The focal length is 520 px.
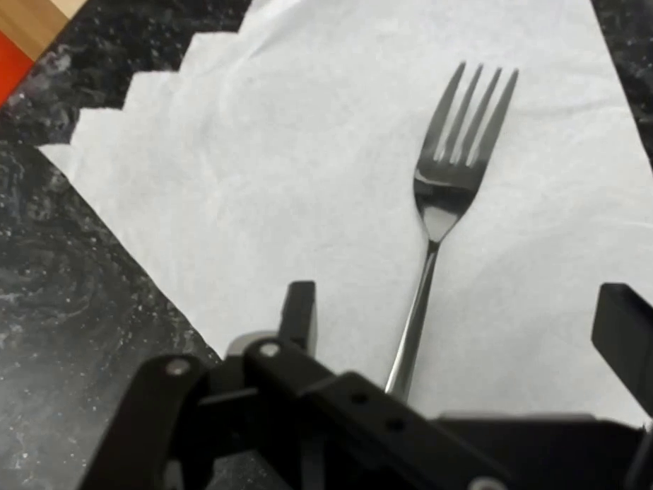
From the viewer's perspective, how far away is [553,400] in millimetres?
234

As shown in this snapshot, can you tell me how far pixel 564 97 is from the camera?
0.181 meters

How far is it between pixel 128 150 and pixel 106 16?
4.7cm

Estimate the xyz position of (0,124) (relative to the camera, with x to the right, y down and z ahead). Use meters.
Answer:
(-0.122, -0.045, 0.205)

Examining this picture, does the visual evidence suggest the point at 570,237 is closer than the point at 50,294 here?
Yes

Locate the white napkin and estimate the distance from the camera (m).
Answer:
(222, 206), 0.209 m

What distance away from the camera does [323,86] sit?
187mm

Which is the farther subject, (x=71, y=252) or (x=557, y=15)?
(x=71, y=252)

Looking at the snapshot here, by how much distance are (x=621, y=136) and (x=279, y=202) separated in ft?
0.431

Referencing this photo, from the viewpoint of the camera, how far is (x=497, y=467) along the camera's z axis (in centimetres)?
7.2

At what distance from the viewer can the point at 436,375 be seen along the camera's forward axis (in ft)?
0.762

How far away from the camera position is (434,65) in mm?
181

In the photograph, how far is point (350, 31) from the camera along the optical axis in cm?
17.9

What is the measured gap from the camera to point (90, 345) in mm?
243

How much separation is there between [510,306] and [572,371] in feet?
0.152

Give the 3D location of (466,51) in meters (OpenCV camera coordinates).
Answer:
(0.049, -0.067, 0.178)

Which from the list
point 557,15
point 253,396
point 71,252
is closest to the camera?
point 253,396

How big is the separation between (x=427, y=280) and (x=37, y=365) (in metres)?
0.185
